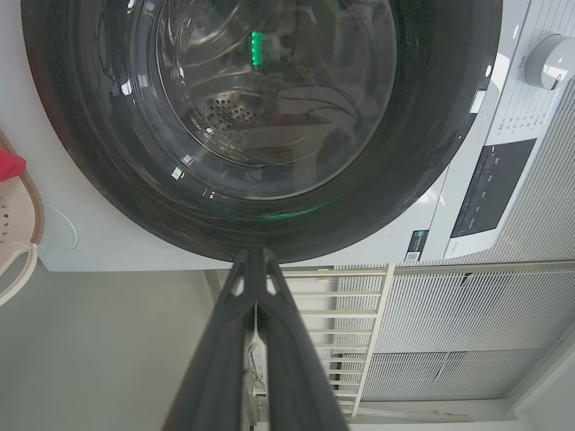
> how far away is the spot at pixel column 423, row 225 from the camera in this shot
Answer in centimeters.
46cm.
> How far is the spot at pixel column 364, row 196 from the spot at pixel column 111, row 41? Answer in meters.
0.34m.
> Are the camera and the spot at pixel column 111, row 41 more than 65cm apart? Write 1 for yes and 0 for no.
0
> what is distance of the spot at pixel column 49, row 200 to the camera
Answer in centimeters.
40cm.
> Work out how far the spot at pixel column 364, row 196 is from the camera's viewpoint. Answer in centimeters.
38cm.
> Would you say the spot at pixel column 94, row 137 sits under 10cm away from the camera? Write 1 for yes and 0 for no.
0
